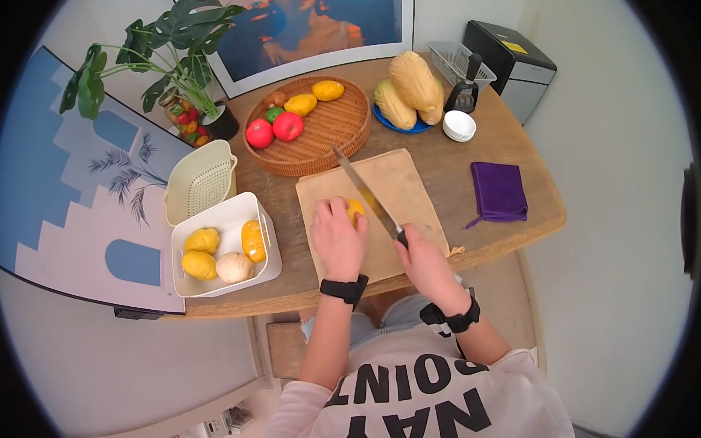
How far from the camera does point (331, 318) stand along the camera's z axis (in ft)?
1.07

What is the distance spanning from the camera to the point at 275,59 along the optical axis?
61.4cm

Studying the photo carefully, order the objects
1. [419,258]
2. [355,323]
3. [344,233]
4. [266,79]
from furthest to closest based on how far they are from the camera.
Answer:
[266,79]
[355,323]
[344,233]
[419,258]

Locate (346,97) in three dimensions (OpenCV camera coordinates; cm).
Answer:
(-1.1, -36.2, 62.6)

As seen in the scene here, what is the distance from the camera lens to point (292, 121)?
512 mm

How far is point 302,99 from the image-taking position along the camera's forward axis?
55.9cm

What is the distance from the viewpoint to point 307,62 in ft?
2.13

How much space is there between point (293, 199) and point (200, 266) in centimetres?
26.1

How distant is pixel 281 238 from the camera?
0.49 metres

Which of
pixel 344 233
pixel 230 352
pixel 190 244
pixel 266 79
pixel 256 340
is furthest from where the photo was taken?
pixel 256 340

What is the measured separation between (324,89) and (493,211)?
21.33 inches

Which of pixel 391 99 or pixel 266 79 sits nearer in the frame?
pixel 391 99

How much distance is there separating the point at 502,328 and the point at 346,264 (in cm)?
123.2

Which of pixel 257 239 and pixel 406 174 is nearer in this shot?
pixel 257 239

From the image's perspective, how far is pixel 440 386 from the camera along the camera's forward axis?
0.685ft

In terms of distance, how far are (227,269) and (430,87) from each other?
1.883 feet

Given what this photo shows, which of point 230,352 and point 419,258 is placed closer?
point 419,258

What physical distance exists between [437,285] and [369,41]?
780 millimetres

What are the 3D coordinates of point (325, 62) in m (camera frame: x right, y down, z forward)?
(-0.084, -0.535, 0.655)

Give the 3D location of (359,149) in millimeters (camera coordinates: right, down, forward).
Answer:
(22, -171, 555)

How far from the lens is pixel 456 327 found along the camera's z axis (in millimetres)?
305

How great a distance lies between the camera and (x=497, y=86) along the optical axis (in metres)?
0.60

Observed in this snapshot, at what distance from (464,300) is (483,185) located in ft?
0.99
